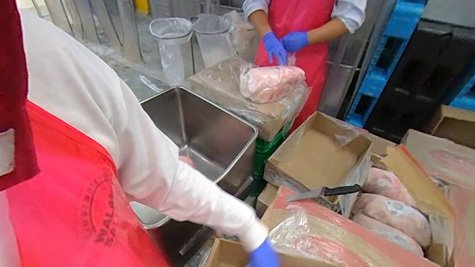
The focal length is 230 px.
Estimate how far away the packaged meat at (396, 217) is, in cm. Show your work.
Opposite edges: (358, 198), (430, 235)
True size ≈ 38.9 cm
Apparent size = √((430 − 358)² + (235 − 198)²) = 81 px
Distance from the camera = focal length × true size ÷ apparent size = 230 × 38.9 ÷ 81 = 110.5 cm
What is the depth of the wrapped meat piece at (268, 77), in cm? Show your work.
Opposite edges: (239, 87), (304, 73)
True size ≈ 34.6 cm
Apparent size = √((304 − 239)² + (87 − 73)²) = 66 px
Distance from the camera = focal length × true size ÷ apparent size = 230 × 34.6 ÷ 66 = 120.6 cm
